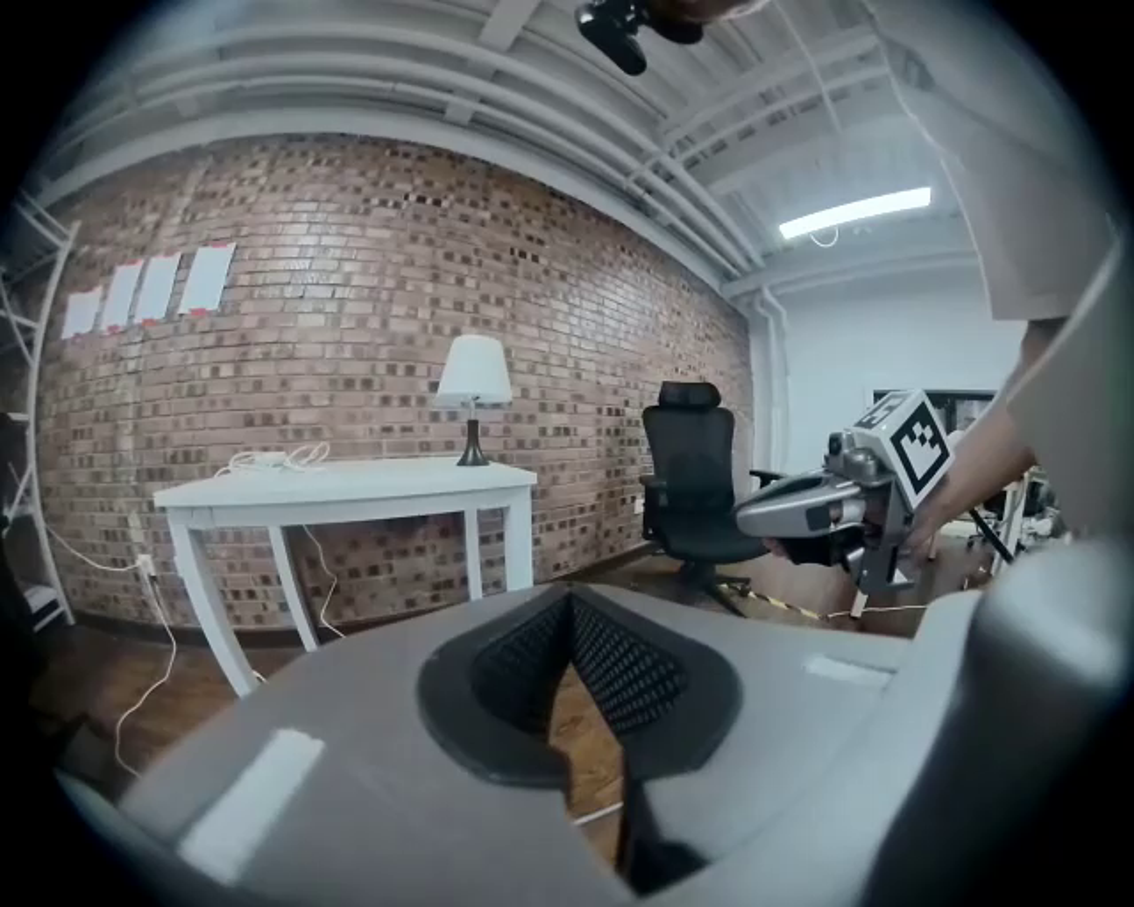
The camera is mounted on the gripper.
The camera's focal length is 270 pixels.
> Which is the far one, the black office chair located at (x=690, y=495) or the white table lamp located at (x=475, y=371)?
the black office chair
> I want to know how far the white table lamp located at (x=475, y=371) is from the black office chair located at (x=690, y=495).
~119.5 centimeters
